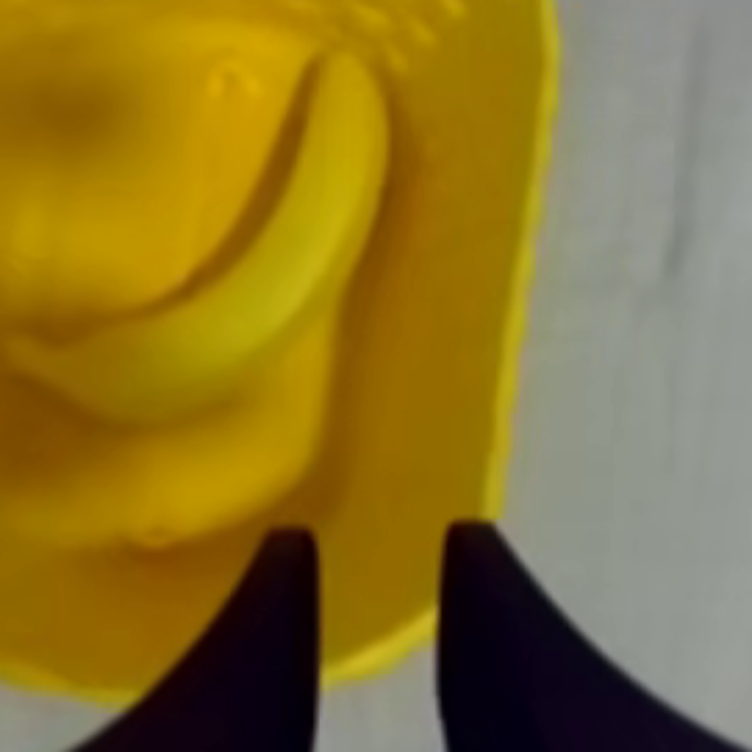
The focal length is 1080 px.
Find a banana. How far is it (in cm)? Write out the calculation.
Location: (165, 362)
Endpoints: (81, 407), (388, 130)
Apparent span = √((388 - 81)² + (407 - 130)²) = 413 px
True span ≈ 14.7 cm
Distance = focal length · true span / apparent span = 1080 · 14.7 / 413 = 38.4 cm
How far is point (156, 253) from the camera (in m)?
0.374
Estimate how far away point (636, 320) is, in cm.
38.5
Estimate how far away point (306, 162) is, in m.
0.378
